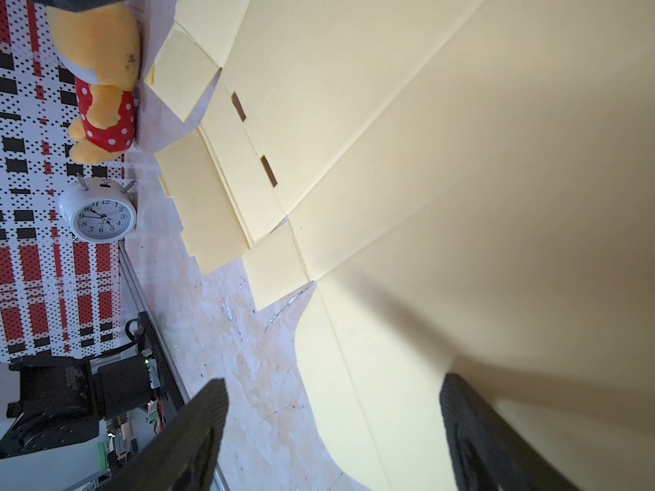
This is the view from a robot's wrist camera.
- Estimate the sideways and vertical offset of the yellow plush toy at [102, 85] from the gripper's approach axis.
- The gripper should go 11 in left and 4 in up.
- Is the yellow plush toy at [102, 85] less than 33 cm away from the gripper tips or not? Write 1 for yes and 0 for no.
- 0
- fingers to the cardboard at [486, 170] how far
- Around 3 in to the cardboard at [486, 170].
